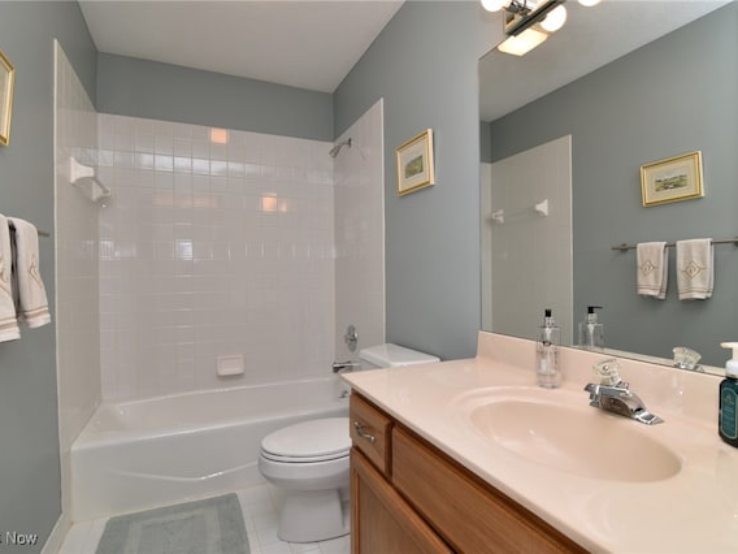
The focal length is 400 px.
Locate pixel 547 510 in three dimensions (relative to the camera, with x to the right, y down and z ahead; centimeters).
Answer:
(23, 30, 51)

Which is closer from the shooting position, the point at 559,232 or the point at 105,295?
the point at 559,232

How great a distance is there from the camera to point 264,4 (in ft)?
6.52

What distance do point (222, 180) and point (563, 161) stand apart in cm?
223

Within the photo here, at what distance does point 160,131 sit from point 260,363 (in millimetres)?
1665

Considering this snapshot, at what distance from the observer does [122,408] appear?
2.41 m

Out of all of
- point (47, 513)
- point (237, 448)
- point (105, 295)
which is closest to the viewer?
point (47, 513)

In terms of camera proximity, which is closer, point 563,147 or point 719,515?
point 719,515

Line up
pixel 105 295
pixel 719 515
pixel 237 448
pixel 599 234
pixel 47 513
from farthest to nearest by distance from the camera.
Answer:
pixel 105 295
pixel 237 448
pixel 47 513
pixel 599 234
pixel 719 515

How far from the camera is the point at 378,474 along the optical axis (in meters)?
1.05

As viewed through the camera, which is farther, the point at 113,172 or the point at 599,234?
the point at 113,172

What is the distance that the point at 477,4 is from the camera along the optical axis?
4.90ft

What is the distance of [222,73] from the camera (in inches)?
108

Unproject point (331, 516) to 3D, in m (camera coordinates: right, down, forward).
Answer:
(-0.16, 1.04, 1.73)

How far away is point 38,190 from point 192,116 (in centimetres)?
137

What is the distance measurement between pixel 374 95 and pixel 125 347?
2.17 meters

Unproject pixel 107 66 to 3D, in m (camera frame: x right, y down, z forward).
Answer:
(-1.60, -1.28, 2.49)

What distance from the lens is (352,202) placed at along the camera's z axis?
8.76 ft

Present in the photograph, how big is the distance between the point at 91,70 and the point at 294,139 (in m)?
1.22

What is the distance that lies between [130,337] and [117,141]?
1.22 metres

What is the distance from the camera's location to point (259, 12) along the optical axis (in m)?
2.05

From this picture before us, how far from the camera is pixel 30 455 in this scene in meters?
1.40

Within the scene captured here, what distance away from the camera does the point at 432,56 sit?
176cm
